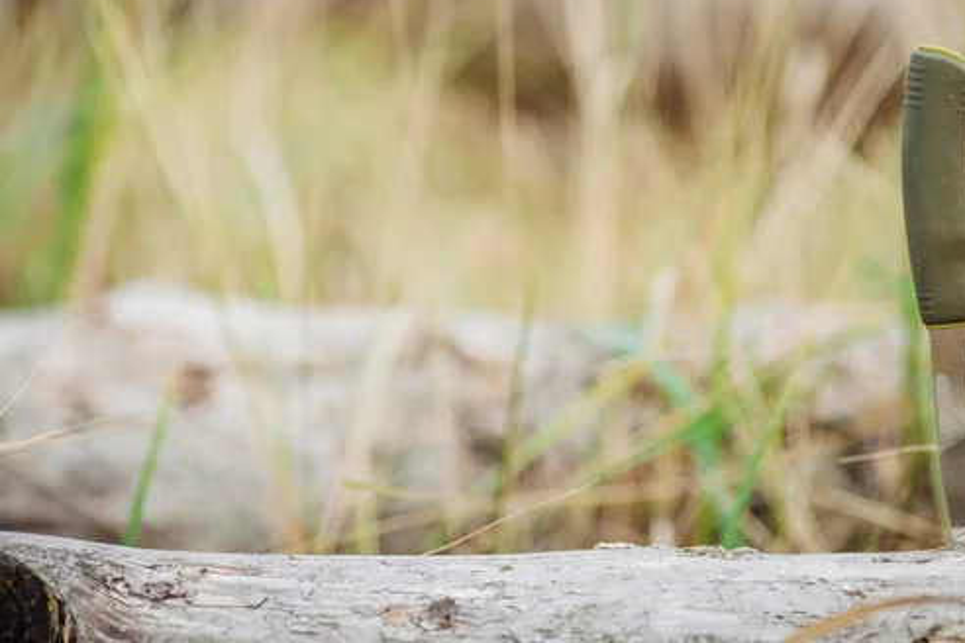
Question: Can you tell how far the green grass blade at column 150, row 465 is from the camera? Tell me briefly.
Answer: Estimated at 82.0 cm.

Question: Pick the farther one: the stalk of grass at column 512, row 412 or the tall dry grass blade at column 508, row 518. Answer in a sentence.
Answer: The stalk of grass sits farther back.

Question: How far does the camera sit from the metal blade at column 964, row 432? Answer in a sentence.
Answer: The camera is 73.4 cm from the metal blade at column 964, row 432.

Question: Looking at this photo, what's the depth of the knife at column 950, row 277? Answer in a sentence.
Answer: It's about 71.1 cm away.

Question: How far is pixel column 150, row 342 from where the picture was taken? Tell me briefly.
Answer: 103.8 cm.

Question: For this image, determine the depth of pixel column 807, row 428. Tell me briefly.
Answer: 98.8 cm.

